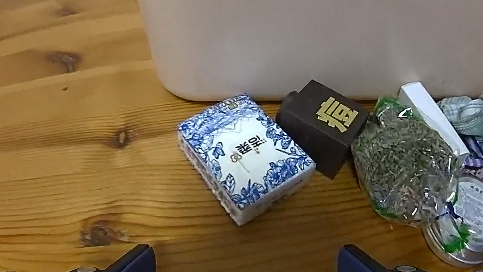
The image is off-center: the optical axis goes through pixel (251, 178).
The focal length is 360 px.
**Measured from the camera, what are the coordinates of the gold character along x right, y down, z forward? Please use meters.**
(0.039, -0.020, 0.178)

